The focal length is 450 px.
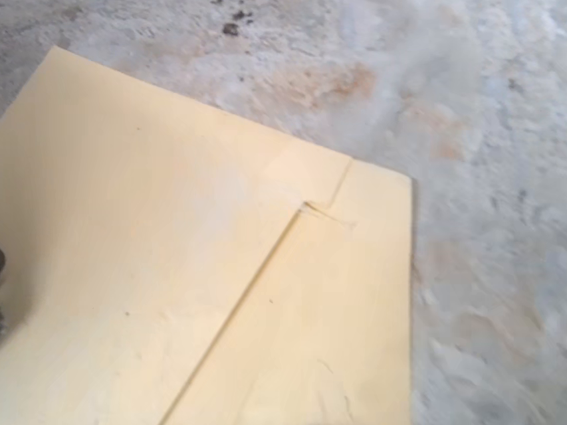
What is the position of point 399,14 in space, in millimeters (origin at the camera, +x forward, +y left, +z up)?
(146, -37, 59)

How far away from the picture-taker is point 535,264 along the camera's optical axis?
11.0 centimetres

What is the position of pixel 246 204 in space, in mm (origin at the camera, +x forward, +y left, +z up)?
(123, 10, 1)

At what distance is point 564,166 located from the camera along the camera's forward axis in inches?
4.72

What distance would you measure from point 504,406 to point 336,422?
37 millimetres

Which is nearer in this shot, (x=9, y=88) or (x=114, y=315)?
(x=114, y=315)

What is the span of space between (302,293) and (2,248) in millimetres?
86

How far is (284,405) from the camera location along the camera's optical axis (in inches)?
4.03

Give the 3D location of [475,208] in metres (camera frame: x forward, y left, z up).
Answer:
(0.118, -0.050, 0.001)

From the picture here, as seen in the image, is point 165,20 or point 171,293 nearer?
point 171,293

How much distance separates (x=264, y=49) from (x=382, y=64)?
3.8cm

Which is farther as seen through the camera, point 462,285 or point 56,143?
point 56,143

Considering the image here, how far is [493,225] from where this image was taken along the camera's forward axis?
11.5cm

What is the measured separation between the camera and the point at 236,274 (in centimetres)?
11.6

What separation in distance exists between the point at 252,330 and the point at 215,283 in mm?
15

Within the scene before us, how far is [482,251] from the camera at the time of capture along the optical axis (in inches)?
4.45

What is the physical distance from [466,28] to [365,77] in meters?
0.036

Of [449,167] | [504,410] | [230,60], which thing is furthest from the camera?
[230,60]

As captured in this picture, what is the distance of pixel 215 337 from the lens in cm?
11.0

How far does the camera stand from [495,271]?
4.36 inches

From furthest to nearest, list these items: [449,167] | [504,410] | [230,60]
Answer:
[230,60], [449,167], [504,410]

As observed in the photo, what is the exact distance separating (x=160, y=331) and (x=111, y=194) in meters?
0.041

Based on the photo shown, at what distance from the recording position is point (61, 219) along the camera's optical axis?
128 mm
